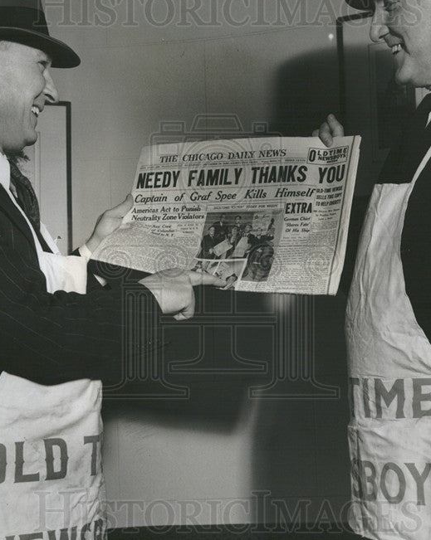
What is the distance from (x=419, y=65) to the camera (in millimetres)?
1500

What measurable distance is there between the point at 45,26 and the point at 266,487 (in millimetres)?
998

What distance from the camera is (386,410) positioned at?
4.92ft

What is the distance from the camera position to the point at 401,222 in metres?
1.49

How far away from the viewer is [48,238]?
60.0 inches

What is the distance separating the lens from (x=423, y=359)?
4.83 ft

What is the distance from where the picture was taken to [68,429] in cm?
151

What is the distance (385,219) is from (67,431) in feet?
2.40

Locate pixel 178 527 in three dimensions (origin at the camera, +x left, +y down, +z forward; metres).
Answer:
(0.07, 0.51, 1.55)

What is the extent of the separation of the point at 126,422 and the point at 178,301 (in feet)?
0.86

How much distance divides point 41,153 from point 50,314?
316 mm

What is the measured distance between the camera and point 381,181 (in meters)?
1.52

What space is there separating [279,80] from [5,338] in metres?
0.72

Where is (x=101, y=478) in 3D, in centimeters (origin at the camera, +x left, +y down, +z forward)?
(22, 41, 154)

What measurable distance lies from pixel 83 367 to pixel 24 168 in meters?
0.40

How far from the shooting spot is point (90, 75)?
1529 mm

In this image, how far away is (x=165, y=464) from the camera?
1.56 meters

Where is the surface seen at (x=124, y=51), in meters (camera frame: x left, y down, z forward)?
(0.18, -0.42, 1.53)
